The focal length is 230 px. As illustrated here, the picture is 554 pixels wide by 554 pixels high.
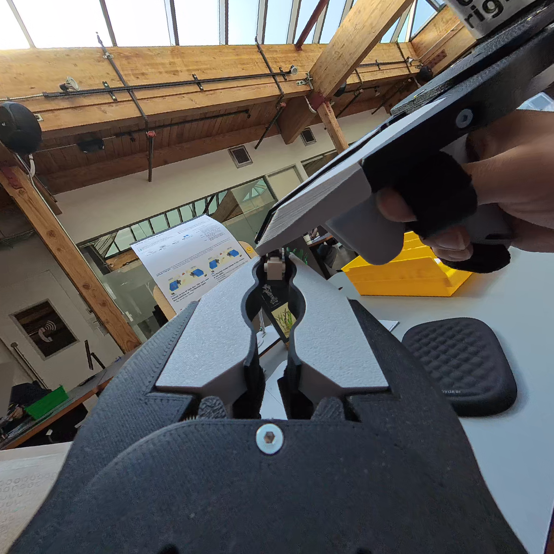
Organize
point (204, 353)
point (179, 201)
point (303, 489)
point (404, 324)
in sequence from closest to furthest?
point (303, 489) < point (204, 353) < point (404, 324) < point (179, 201)

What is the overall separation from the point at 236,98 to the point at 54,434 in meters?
4.378

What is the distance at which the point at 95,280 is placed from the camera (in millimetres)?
2457

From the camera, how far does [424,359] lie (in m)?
0.351

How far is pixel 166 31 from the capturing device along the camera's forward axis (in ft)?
10.648

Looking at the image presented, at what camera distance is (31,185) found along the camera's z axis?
7.585ft

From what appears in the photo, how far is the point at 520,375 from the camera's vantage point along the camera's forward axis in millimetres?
280

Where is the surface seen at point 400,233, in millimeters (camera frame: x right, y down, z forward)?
(65, -23, 123)

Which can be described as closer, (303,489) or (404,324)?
(303,489)

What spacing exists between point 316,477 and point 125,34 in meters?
4.748

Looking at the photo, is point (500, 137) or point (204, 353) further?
point (500, 137)

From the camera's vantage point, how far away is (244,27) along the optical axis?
3.865 meters

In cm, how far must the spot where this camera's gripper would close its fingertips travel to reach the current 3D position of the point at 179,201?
468.7

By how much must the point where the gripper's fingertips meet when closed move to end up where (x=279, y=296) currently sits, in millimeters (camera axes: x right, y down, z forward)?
(6, 66, 468)

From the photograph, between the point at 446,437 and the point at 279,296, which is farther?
the point at 279,296

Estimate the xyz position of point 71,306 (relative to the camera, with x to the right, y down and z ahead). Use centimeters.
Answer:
(-337.0, 48.1, 382.0)

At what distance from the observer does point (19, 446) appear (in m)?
1.318

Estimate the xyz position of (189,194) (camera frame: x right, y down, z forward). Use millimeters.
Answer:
(-1641, -1554, 4370)

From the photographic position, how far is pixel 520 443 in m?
0.225

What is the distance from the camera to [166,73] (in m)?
3.138

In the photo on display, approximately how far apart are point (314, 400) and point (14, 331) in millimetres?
5245

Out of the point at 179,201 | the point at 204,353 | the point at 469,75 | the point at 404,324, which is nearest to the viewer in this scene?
the point at 204,353

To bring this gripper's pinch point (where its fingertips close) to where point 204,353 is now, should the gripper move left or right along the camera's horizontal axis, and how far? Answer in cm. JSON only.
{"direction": "left", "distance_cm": 2.2}

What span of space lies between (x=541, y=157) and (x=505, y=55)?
4.2 centimetres

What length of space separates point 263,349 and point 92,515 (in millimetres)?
706

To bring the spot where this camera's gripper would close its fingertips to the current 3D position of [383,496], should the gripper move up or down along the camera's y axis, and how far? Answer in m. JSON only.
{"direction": "down", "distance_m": 0.054}

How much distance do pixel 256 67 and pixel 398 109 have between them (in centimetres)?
508.6
